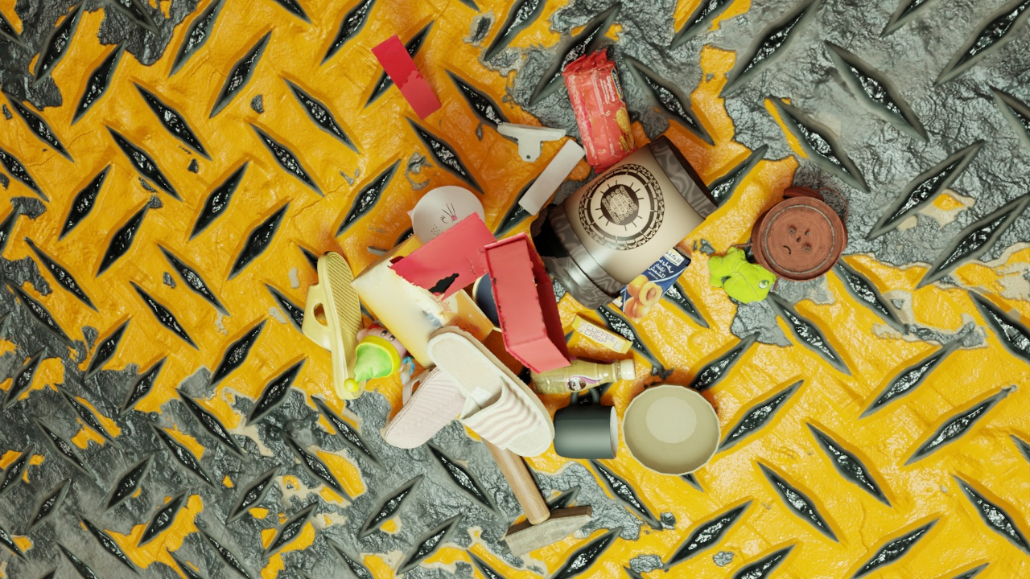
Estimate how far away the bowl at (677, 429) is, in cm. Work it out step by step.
Edges: (622, 429), (720, 429)
Physical size ≈ 15.6 cm
Apparent size = 720 - 622 = 98 px
Focal length ≈ 740 px
Depth = focal length * physical size / apparent size = 740 * 15.6 / 98 = 117.8 cm
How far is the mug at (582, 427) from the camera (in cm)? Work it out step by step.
Edges: (554, 430), (618, 430)
Physical size ≈ 10.3 cm
Apparent size = 618 - 554 = 64 px
Depth = focal length * physical size / apparent size = 740 * 10.3 / 64 = 119.1 cm
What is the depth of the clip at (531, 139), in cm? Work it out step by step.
Edges: (496, 128), (564, 136)
Physical size ≈ 10.6 cm
Apparent size = sqrt((564 - 496)^2 + (136 - 128)^2) = 68 px
Depth = focal length * physical size / apparent size = 740 * 10.6 / 68 = 115.4 cm
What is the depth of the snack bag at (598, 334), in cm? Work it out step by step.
Edges: (572, 322), (629, 349)
Physical size ≈ 10.2 cm
Apparent size = sqrt((629 - 572)^2 + (349 - 322)^2) = 63 px
Depth = focal length * physical size / apparent size = 740 * 10.2 / 63 = 119.8 cm
